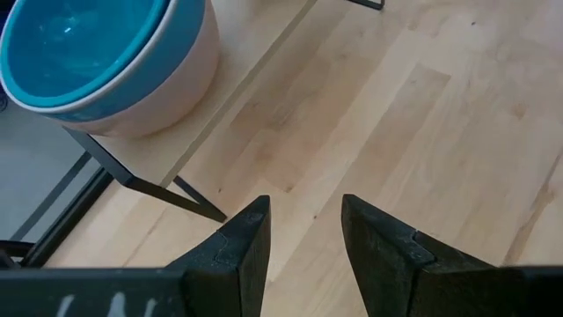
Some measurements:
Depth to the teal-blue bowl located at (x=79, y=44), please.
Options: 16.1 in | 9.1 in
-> 9.1 in
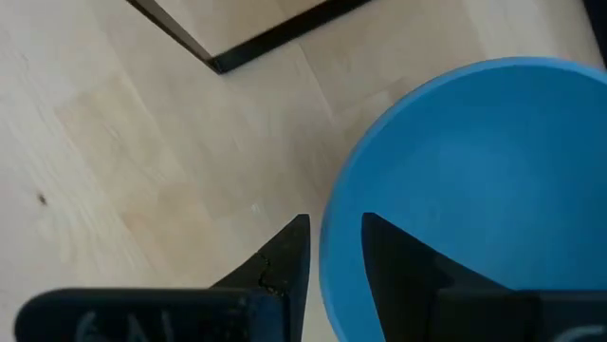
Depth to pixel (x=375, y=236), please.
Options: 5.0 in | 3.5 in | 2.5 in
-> 3.5 in
